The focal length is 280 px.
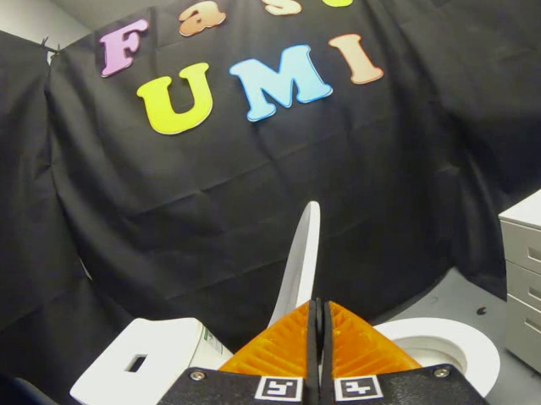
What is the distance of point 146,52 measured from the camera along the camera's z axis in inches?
39.25

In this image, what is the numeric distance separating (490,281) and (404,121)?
0.974m

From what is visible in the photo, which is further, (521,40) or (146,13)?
(146,13)

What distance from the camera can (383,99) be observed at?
106.3 cm

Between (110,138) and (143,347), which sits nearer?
(143,347)

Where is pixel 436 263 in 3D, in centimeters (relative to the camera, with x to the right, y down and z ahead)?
(78.8, 35.9, 114.7)

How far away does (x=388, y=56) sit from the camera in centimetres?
103.5

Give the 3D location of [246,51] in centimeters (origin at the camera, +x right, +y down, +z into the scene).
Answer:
(-13.4, -72.6, 102.2)

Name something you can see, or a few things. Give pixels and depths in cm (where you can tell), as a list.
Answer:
- open toilet seat (452, 349): 34.0 cm
- grey floor (520, 383)
- white toilet lid (300, 265)
- black cloth wall (181, 184): 102.5 cm
- white cistern (139, 370)

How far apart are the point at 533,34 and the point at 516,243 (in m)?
0.877

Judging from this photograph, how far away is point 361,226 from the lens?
107.6 centimetres

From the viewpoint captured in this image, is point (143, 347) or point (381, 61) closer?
point (143, 347)

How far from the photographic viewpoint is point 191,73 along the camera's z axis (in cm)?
101.6

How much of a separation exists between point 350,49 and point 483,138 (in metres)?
0.740

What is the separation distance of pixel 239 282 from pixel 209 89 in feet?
2.898

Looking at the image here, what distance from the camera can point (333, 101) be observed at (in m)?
1.057

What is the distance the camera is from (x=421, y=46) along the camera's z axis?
91.7 centimetres

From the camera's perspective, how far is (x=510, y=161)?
30.19 inches
